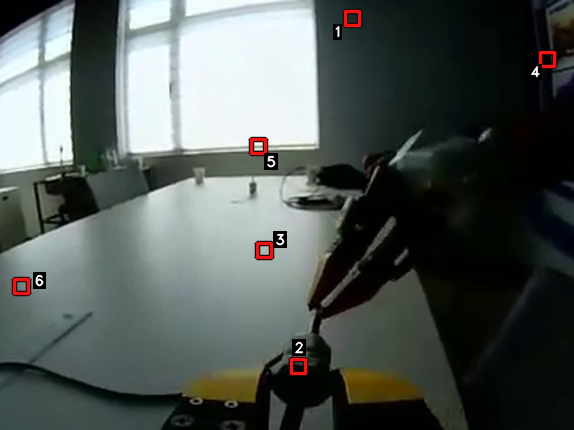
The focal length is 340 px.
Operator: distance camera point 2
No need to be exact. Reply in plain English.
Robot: Looks like 11 centimeters.
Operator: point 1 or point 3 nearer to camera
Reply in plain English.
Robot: The nearer one is point 3.
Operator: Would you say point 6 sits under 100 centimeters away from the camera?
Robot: Yes
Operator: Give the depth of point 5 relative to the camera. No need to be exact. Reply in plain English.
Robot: Somewhere near 254 centimeters.
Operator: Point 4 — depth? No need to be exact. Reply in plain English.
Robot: Somewhere near 153 centimeters.
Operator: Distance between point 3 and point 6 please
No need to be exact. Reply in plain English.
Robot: 61 centimeters or so.
